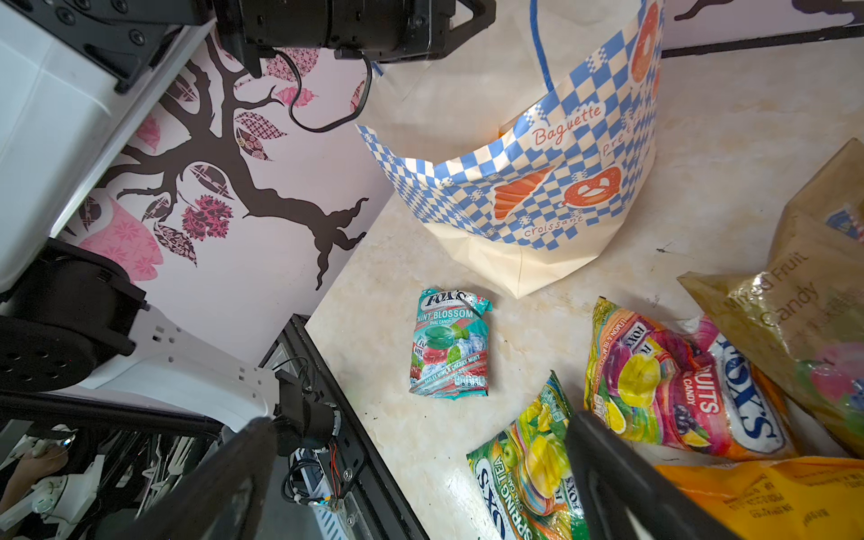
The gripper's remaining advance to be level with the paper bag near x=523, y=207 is 18.8 centimetres.
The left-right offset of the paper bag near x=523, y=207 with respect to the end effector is 9.2 centimetres to the right.
